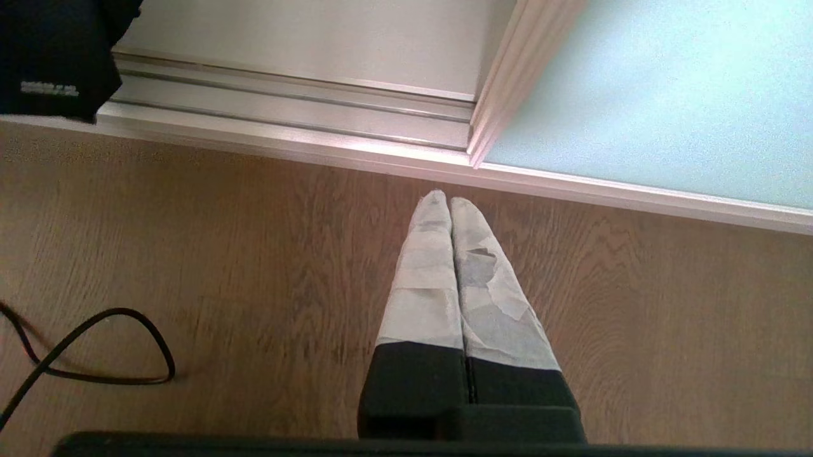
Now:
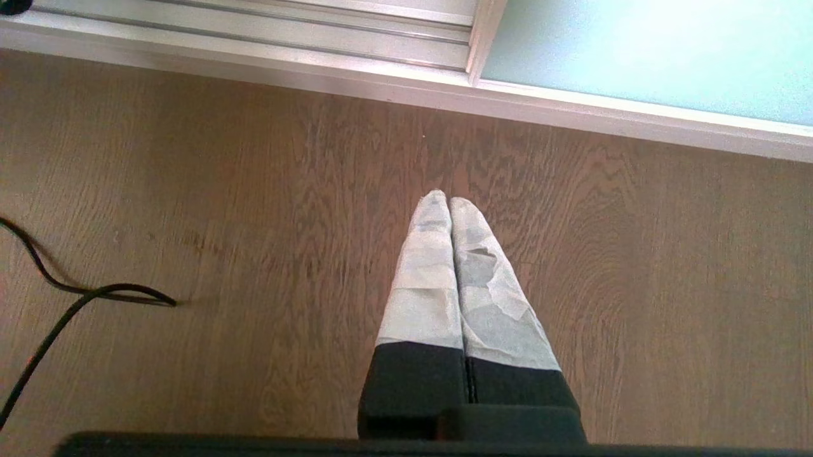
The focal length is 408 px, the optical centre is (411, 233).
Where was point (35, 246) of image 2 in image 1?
[24, 326]
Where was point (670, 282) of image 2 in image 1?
[675, 361]
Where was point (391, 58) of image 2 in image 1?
[390, 136]
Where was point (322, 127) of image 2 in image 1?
[319, 201]
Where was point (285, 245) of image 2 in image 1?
[281, 325]
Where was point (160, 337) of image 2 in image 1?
[153, 421]
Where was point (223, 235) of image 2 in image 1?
[217, 314]
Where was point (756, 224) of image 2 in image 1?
[764, 299]
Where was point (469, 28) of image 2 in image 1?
[470, 104]
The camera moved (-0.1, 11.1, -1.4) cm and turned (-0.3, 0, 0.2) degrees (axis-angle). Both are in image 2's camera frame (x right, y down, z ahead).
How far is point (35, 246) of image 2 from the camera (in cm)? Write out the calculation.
In image 1: (24, 326)
Lens distortion: too large to triangulate
Depth by eye ≈ 58.0 cm
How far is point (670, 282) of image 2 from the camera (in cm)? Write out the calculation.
In image 1: (675, 361)
Lens distortion: small
Without the rotation = (675, 361) rotated by (0.3, 0, -0.2) degrees = (675, 358)
Shift in y = 358 - 282 = 76 px
Pixels from centre = 358 - 233 = 125 px
Depth = (focal length * move down - pixels from centre * move ahead) / shift = (408 * 11.1 - 125 * (-1.4)) / 76 = (4528.8 - (-175)) / 76 = 4703.8 / 76 = 61.9 cm
